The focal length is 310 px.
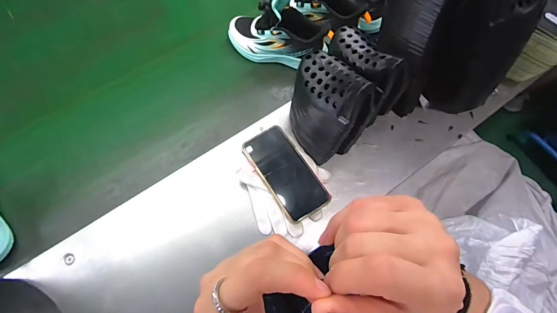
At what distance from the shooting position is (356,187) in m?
0.517

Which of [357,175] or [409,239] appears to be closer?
[409,239]

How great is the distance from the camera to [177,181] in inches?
20.58

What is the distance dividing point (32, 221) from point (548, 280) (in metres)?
1.060

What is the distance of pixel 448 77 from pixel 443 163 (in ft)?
1.439

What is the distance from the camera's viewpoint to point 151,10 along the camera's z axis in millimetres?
670

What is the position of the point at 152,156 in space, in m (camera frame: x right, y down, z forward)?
(-0.215, 0.000, 0.533)

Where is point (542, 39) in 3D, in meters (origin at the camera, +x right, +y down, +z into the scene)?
(0.438, -0.193, 0.516)

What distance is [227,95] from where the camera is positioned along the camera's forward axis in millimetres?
607

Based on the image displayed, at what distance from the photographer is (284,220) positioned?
488 millimetres

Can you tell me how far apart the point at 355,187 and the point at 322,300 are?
37.5 cm

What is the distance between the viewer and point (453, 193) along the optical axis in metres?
0.854

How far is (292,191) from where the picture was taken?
1.644 feet

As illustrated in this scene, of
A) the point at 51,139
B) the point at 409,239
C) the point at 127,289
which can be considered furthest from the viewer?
the point at 51,139

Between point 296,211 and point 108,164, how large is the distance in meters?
0.330

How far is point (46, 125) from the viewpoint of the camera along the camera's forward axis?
1.869 ft

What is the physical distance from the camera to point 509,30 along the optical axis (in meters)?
0.399

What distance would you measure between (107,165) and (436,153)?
0.574 metres

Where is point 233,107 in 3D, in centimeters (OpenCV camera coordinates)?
(-8.8, -9.5, 60.4)

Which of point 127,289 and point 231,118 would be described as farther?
point 231,118

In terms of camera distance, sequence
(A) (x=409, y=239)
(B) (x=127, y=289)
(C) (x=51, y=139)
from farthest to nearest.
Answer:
(C) (x=51, y=139)
(B) (x=127, y=289)
(A) (x=409, y=239)

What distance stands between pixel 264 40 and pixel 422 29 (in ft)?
0.889

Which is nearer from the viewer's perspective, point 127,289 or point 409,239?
point 409,239
